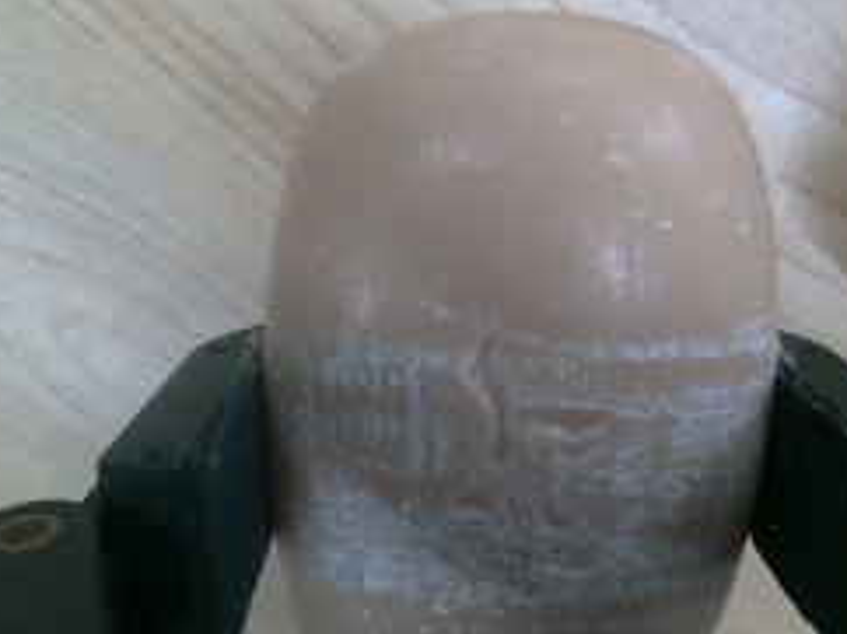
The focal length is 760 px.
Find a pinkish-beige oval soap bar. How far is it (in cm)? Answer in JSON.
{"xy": [519, 327], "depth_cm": 6.4}
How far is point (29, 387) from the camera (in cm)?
13.3
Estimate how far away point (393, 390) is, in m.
0.067
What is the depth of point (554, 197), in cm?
6.2
